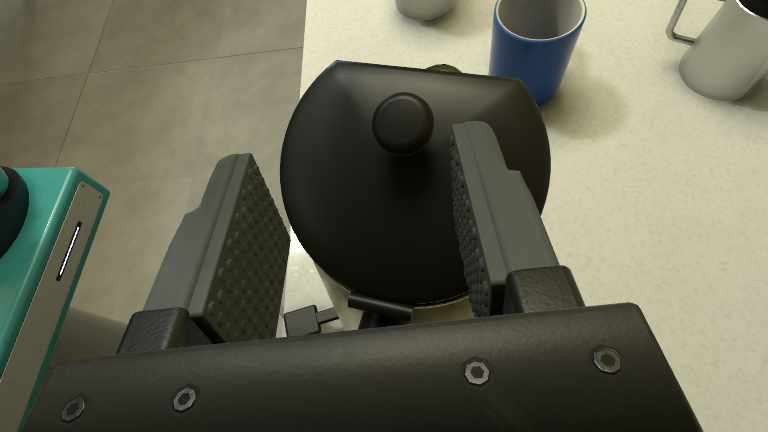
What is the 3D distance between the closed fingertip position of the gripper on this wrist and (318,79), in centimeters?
8.6

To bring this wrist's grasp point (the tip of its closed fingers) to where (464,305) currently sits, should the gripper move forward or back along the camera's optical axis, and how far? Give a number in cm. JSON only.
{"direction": "forward", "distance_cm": 6.6}

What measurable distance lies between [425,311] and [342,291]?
1.62 inches

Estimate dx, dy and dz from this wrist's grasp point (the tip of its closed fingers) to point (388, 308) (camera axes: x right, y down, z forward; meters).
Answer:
(0.009, 0.048, 0.051)

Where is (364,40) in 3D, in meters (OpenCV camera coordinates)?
(-0.024, -0.217, 0.533)

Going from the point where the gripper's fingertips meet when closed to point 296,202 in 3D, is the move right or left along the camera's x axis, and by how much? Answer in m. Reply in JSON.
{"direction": "left", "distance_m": 0.032}

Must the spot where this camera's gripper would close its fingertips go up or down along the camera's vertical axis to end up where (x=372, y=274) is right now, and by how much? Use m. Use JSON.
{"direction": "down", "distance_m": 0.033}

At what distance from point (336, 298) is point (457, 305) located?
0.228ft

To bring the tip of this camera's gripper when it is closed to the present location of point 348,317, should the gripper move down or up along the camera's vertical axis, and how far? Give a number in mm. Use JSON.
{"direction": "down", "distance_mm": 67}

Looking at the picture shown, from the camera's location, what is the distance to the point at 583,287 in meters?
0.373

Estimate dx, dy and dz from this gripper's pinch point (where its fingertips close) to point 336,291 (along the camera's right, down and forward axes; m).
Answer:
(-0.017, 0.046, 0.085)

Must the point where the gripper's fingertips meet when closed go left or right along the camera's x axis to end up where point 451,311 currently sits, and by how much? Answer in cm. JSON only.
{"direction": "right", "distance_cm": 3.8}

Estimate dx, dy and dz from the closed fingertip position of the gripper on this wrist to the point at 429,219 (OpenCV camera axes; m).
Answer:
(0.025, 0.010, 0.044)

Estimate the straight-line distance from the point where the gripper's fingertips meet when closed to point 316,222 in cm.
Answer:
6.2

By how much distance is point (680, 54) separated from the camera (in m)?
0.463

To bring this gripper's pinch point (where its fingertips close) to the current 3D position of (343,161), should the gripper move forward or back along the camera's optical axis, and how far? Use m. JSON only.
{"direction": "forward", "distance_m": 0.053}

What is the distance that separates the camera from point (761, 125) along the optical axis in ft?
1.365

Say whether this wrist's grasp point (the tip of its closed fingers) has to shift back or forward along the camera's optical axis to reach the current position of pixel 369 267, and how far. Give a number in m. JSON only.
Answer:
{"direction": "forward", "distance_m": 0.051}

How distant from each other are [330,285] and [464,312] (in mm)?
67

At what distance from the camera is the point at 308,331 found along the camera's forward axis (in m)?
0.362
